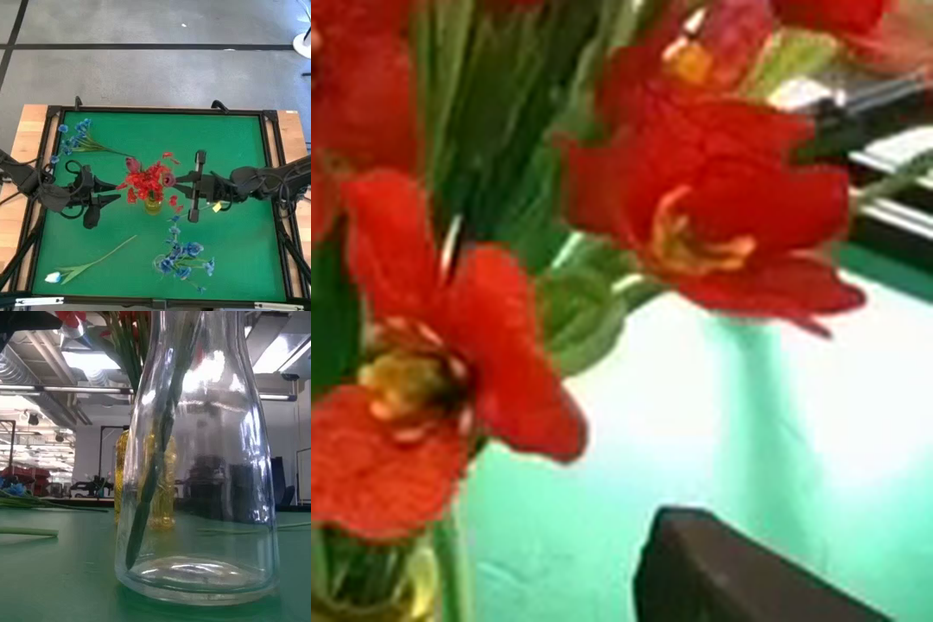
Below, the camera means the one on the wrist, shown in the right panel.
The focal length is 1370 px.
Operator: How far is the surface at (571, 585) from me, looking through this camera? Answer in a sentence.
Robot: The surface at (571, 585) sits 461 mm from the camera.
Operator: How far is the surface at (380, 446) from me, looking through this camera? Answer in a sentence.
Robot: The surface at (380, 446) sits 125 mm from the camera.
Operator: How far is the surface at (786, 450) from me, looking through this camera? Answer in a sentence.
Robot: The surface at (786, 450) sits 568 mm from the camera.
Operator: How far is the surface at (591, 82) from me, looking through this camera? Answer in a sentence.
Robot: The surface at (591, 82) sits 134 mm from the camera.
